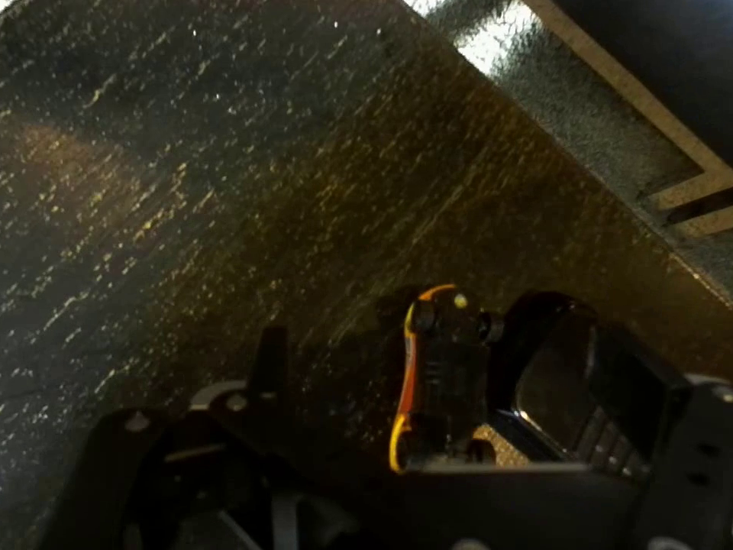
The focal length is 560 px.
<question>The spot at pixel 167,454 or the black worktop seen at 95,228: which one is farther away from the camera?</question>
<answer>black worktop seen at 95,228</answer>
<question>For this image, determine the depth of the toy car seen at 447,373. (Unit: mm)</question>
<answer>196</answer>
<question>how far away is the glossy dark form seen at 553,389 from the camera in this shot
(Unit: mm)</question>
<answer>199</answer>
<question>How far is the glossy dark form seen at 553,389 from the spot at pixel 167,454? (Unit: mm)</question>
<answer>140</answer>
<question>Which sits closer to the camera, the spot at pixel 181,291 or the spot at pixel 411,173, in this frame?</question>
<answer>spot at pixel 181,291</answer>
<question>What is the depth value of the spot at pixel 94,380? (Unit: mm)</question>
<answer>171</answer>
<question>distance from camera to the spot at pixel 371,363? (Unit: mm)</question>
<answer>199</answer>
